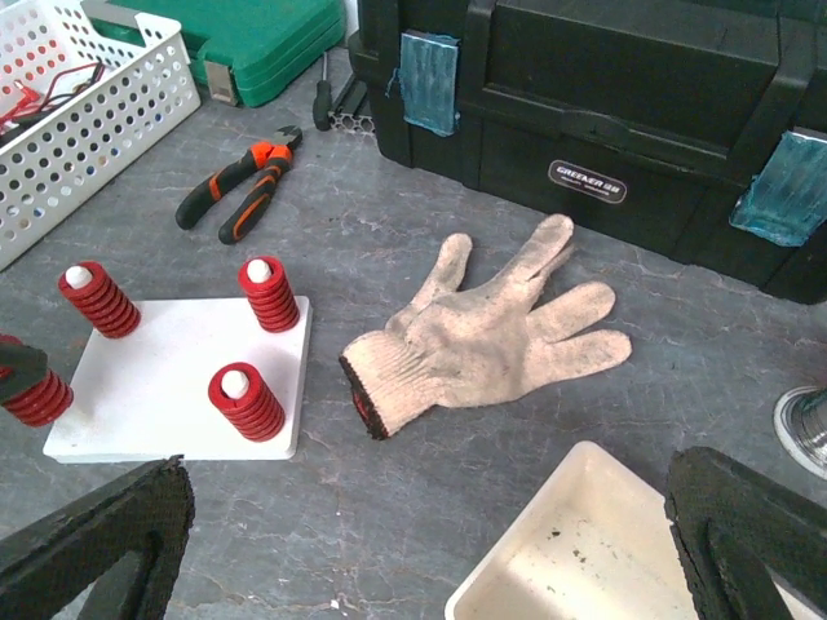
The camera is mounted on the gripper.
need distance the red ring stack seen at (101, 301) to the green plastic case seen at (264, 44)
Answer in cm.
Around 33.2 centimetres, point to point.

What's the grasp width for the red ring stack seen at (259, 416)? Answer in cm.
It's about 2.8 centimetres across.

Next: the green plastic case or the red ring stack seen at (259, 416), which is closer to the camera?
It looks like the red ring stack is nearer.

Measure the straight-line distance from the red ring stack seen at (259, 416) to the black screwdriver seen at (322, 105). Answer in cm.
That's roughly 35.7 centimetres.

